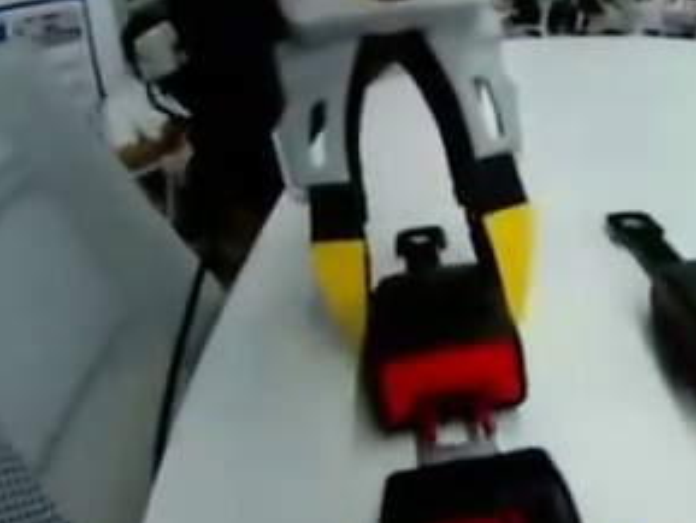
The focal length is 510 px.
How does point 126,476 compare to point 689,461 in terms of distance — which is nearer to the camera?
point 689,461

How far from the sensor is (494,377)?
0.490 ft

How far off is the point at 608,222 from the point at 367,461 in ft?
0.62

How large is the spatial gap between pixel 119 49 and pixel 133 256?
217.6 cm

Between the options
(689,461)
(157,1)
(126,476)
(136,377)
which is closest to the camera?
(689,461)

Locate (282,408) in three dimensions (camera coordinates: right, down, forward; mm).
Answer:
(-27, 55, 191)

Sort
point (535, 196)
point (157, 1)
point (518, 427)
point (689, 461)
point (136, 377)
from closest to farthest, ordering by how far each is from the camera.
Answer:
1. point (689, 461)
2. point (518, 427)
3. point (136, 377)
4. point (535, 196)
5. point (157, 1)

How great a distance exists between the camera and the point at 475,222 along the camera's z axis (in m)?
0.20

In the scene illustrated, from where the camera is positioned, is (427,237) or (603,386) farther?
(427,237)

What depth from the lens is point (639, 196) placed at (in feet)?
0.95

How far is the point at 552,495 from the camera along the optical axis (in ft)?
0.34

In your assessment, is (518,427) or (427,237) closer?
(518,427)

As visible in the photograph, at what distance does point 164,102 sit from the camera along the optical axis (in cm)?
111.9

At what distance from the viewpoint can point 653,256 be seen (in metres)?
0.21

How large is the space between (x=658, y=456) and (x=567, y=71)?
781mm

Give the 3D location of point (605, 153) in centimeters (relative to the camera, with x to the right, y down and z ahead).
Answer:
(20.4, -9.5, 37.1)

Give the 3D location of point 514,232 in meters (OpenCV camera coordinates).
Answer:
(0.064, -0.012, 0.189)

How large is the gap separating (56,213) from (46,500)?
12.6 cm

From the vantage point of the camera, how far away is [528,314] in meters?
0.21

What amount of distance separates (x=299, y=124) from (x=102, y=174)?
0.13 meters

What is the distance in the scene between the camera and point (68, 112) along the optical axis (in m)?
0.24

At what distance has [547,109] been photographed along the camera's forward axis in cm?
52.4

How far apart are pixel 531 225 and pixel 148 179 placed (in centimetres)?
178.8
